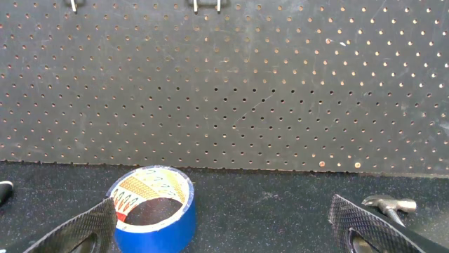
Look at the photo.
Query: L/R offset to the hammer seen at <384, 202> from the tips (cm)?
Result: Estimate: 18.3 cm right.
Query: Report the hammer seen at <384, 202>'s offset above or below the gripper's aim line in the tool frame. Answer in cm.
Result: Move the gripper 12.6 cm down.
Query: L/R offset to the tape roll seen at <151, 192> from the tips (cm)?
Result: Estimate: 9.1 cm left.
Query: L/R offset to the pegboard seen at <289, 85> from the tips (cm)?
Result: Estimate: 8.1 cm right.
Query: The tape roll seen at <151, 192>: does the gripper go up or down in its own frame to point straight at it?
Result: Move down.
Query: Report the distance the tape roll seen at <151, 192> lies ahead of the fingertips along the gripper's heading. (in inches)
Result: Roughly 5.4 in.
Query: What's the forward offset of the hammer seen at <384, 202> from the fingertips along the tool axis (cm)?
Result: I'd say 12.1 cm.
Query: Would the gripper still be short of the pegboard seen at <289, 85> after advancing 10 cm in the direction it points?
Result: yes
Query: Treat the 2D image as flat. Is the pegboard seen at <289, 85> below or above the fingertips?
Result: The pegboard seen at <289, 85> appears above the fingertips in the 2D image.
